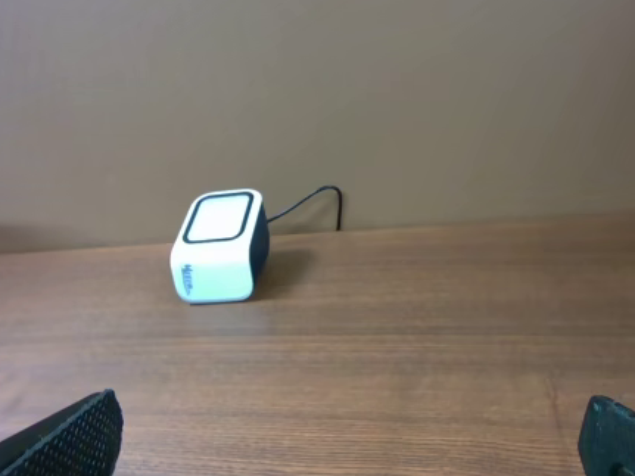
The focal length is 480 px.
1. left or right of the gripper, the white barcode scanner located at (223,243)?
left
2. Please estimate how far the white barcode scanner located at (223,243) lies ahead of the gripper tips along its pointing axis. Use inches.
15.1
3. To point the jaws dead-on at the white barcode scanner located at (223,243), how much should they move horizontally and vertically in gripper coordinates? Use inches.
left: 5.4 / down: 5.5
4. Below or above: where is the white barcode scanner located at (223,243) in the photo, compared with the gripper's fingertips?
above
